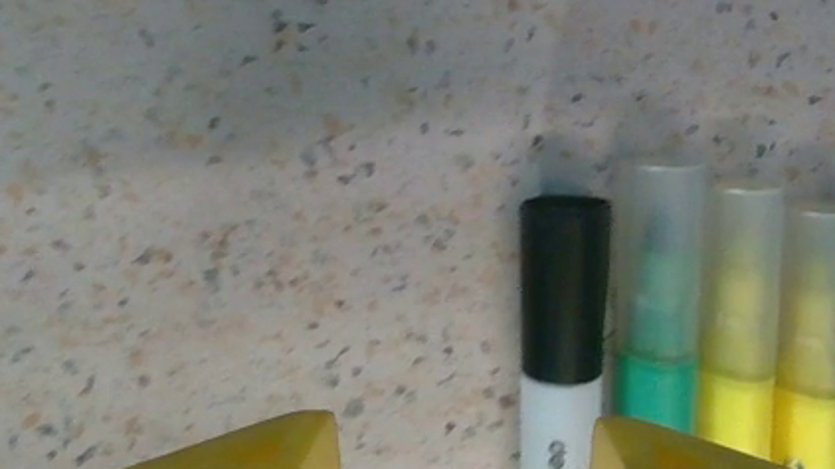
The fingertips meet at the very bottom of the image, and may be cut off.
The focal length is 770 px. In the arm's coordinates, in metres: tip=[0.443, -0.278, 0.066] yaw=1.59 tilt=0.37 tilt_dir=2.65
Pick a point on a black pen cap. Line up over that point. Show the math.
Black pen cap: at (564, 232)
Spot straight below the gripper: (414, 319)
Offset right in the picture ≈ 0.024 m
Offset up in the picture ≈ 0.019 m
Picture right, in the arm's axes = (cos(yaw), sin(yaw)) = (cos(1.59), sin(1.59)) = (-0.019, 1.000)
Picture up, in the arm's axes = (-sin(yaw), cos(yaw)) = (-1.000, -0.019)
Move = offset right × picture right + offset up × picture up = 0.024 × (-0.019, 1.000) + 0.019 × (-1.000, -0.019) = (-0.019, 0.024) m
Goal = tip + move = (0.443, -0.278) + (-0.019, 0.024) = (0.424, -0.254) m
Distance to move = √((-0.019)² + 0.024²) = 0.031 m
Lined up already (within 0.02 m)? 0.031 ≥ 0.02, so no
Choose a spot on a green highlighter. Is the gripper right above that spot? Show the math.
Green highlighter: at (661, 194)
Spot straight below the gripper: (414, 319)
Offset right in the picture ≈ 0.041 m
Offset up in the picture ≈ 0.024 m
Picture right, in the arm's axes = (cos(yaw), sin(yaw)) = (cos(1.59), sin(1.59)) = (-0.019, 1.000)
Picture up, in the arm's axes = (-sin(yaw), cos(yaw)) = (-1.000, -0.019)
Move = offset right × picture right + offset up × picture up = 0.041 × (-0.019, 1.000) + 0.024 × (-1.000, -0.019) = (-0.025, 0.041) m
Goal = tip + move = (0.443, -0.278) + (-0.025, 0.041) = (0.418, -0.237) m
Distance to move = √((-0.025)² + 0.041²) = 0.048 m
Lined up (within 0.02 m)? 0.048 ≥ 0.02, so no
